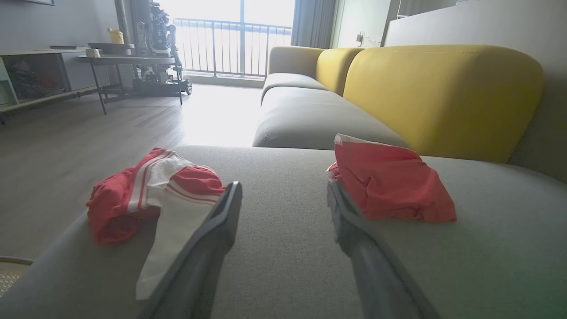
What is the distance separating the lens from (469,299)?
227 mm

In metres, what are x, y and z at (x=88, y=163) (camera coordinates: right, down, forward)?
(-1.042, 0.051, 1.140)

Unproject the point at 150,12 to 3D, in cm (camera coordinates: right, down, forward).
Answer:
(-146.6, -158.7, 234.8)

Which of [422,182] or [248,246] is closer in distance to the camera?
[248,246]

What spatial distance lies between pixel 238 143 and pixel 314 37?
2682 millimetres

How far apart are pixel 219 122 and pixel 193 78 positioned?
84.67 inches

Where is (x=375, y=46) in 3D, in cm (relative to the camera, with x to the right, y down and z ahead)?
(79.8, -92.4, 183.3)

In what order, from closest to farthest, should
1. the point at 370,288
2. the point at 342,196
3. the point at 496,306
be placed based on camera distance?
1. the point at 370,288
2. the point at 342,196
3. the point at 496,306

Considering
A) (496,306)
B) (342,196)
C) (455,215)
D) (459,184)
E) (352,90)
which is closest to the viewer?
(342,196)

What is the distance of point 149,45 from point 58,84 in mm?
966

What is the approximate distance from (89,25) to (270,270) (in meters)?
3.395

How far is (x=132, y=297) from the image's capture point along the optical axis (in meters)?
0.211

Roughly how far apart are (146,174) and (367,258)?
33.2cm

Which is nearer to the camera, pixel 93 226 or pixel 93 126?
pixel 93 226

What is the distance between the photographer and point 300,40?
341.0 cm

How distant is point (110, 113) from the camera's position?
6.190ft

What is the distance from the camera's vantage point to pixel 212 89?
10.251 feet

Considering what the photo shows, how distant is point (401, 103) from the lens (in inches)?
35.43

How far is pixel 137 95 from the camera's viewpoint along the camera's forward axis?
8.231 feet

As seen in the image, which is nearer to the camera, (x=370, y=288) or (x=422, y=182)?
(x=370, y=288)

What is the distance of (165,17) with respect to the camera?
97.68 inches

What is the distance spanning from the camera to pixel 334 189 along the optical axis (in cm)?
9.5

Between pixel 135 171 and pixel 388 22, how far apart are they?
203.0 centimetres
